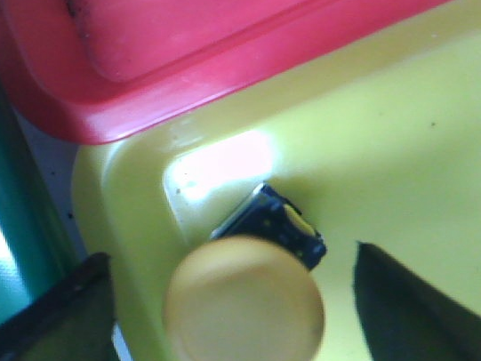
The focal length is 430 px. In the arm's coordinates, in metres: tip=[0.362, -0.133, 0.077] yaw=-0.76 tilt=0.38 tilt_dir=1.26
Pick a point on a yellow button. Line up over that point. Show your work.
Yellow button: at (246, 307)
Where the gripper would land: (237, 281)
Error right in the image ≈ 0.005 m
Error up in the image ≈ -0.001 m
Image right, in the arm's axes = (cos(yaw), sin(yaw)) = (cos(-0.76), sin(-0.76)) = (0.725, -0.689)
Image up, in the arm's axes = (-sin(yaw), cos(yaw)) = (0.689, 0.725)
Move = error right × image right + error up × image up = 0.005 × (0.725, -0.689) + (-0.001) × (0.689, 0.725) = (0.003, -0.004) m
Target = tip + move = (0.362, -0.133) + (0.003, -0.004) = (0.365, -0.137) m
Length of the move = √(0.003² + (-0.004)²) = 0.005 m
Lined up before the move (within 0.02 m)? 0.005 < 0.02, so yes
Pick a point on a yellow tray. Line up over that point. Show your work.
Yellow tray: at (409, 138)
Where the gripper would land: (237, 281)
Error right in the image ≈ 0.057 m
Error up in the image ≈ 0.039 m
Image right, in the arm's axes = (cos(yaw), sin(yaw)) = (cos(-0.76), sin(-0.76)) = (0.725, -0.689)
Image up, in the arm's axes = (-sin(yaw), cos(yaw)) = (0.689, 0.725)
Move = error right × image right + error up × image up = 0.057 × (0.725, -0.689) + 0.039 × (0.689, 0.725) = (0.068, -0.011) m
Target = tip + move = (0.362, -0.133) + (0.068, -0.011) = (0.430, -0.144) m
Length of the move = √(0.068² + (-0.011)²) = 0.069 m
Lined up before the move (within 0.02 m)? 0.069 ≥ 0.02, so no
